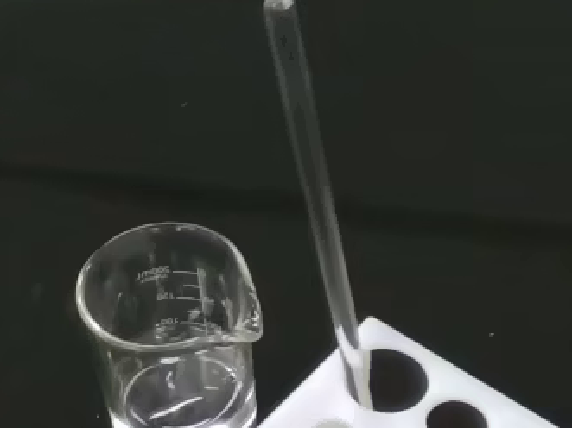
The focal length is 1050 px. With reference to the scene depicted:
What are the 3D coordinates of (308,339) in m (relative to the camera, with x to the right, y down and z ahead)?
(0.011, 0.061, 0.512)

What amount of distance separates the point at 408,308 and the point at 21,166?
0.24 meters

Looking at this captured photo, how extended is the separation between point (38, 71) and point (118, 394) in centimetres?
31.2

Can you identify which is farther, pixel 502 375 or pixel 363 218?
pixel 363 218

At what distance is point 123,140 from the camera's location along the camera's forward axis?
0.62 metres

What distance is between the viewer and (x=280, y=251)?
55.5cm

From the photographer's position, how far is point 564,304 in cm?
52.4

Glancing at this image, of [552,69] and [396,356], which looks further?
[552,69]

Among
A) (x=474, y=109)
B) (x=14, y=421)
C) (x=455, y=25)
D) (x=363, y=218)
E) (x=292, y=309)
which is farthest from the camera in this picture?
(x=455, y=25)

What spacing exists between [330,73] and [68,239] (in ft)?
0.66

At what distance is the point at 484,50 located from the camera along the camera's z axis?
67.4 cm

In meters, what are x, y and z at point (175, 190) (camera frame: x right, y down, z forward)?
(-0.062, -0.013, 0.590)

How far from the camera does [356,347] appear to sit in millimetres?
373

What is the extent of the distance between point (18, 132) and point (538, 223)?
0.999ft

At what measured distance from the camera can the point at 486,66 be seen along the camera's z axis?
663 millimetres

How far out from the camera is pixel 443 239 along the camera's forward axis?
0.56 meters

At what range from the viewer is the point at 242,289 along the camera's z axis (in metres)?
0.41

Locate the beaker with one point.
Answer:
(184, 399)
